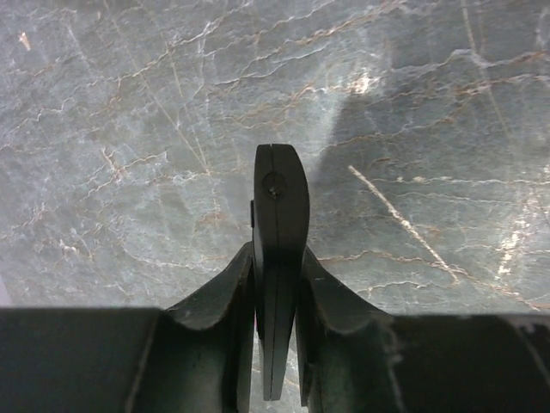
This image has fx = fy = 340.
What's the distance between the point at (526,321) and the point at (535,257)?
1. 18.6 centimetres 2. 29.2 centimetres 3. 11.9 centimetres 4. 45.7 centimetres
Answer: 3.
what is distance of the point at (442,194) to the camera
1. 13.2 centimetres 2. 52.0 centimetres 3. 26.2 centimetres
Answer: 1.
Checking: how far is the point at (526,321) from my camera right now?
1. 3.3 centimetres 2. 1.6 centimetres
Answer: 1.
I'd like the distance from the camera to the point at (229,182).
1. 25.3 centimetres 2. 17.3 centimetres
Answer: 2.
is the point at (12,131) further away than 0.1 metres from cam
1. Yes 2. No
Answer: 1.
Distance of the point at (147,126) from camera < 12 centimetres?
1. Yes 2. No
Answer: 2.
